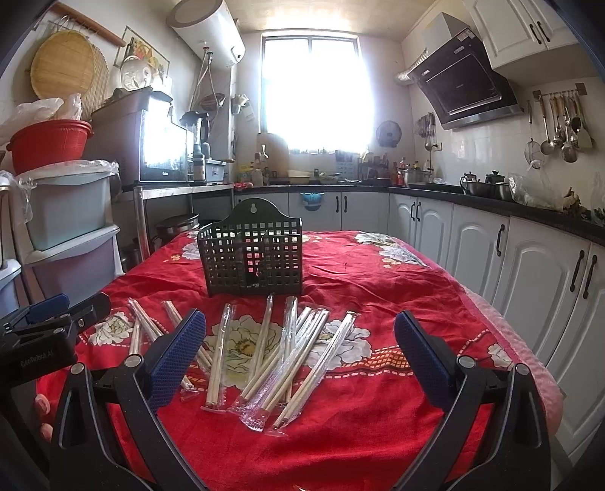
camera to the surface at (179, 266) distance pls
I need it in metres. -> Close to 0.520 metres.
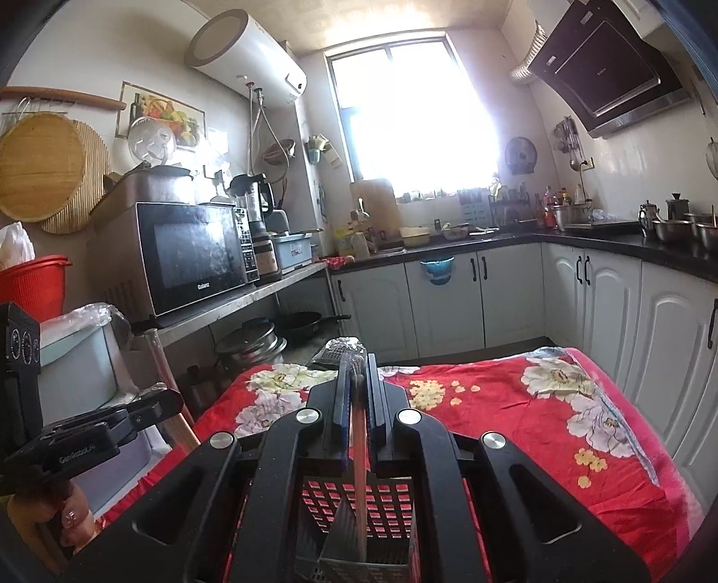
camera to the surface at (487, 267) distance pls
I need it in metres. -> Close to 1.381 metres.
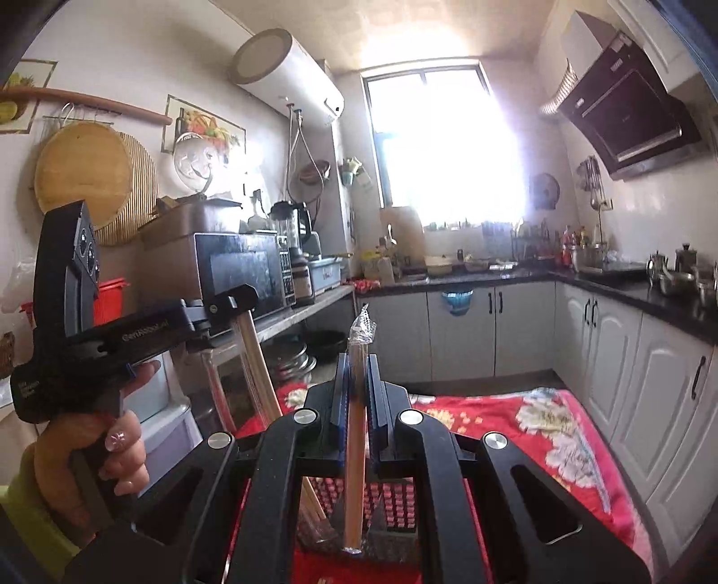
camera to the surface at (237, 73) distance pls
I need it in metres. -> Close to 1.005 metres.
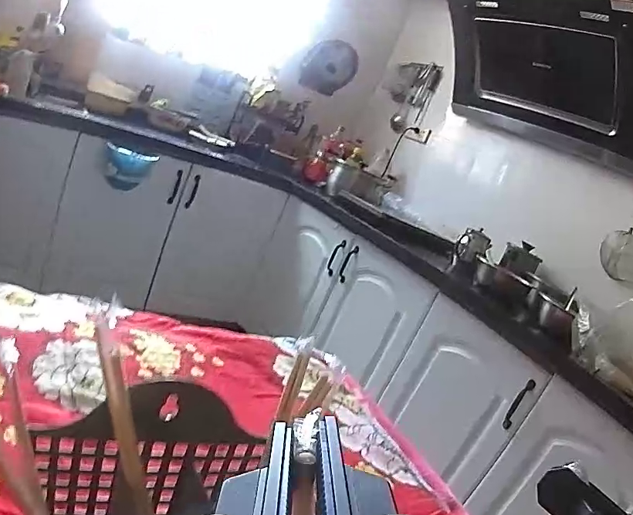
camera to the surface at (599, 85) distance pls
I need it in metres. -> Close to 1.274 metres.
